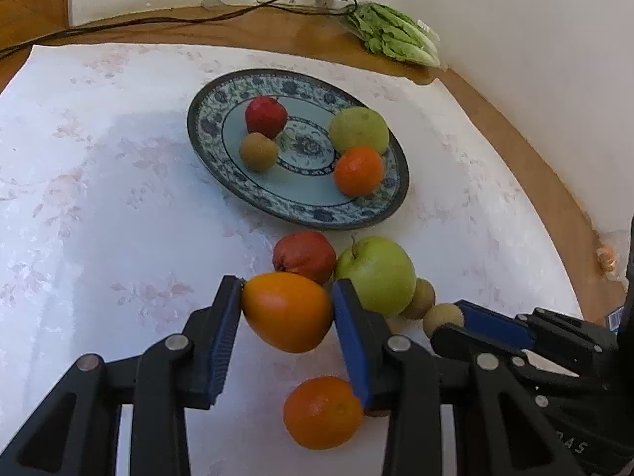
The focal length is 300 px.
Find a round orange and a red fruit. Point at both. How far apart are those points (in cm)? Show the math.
Round orange: pixel (322, 411), depth ≈ 10.2 cm
Red fruit: pixel (304, 257), depth ≈ 14.9 cm
Offset across the image ≈ 5.8 cm
Depth offset = 14.9 - 10.2 = 4.7 cm
Straight-line distance = sqrt(offset across the image^2 + depth offset^2) = sqrt(5.8^2 + 4.7^2) = 7.5 cm
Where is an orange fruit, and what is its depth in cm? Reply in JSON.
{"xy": [287, 311], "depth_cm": 10.7}
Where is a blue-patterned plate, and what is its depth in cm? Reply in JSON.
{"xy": [376, 211], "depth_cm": 20.0}
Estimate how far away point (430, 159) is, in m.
0.289
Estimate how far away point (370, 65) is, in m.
0.419
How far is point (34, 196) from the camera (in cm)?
14.4
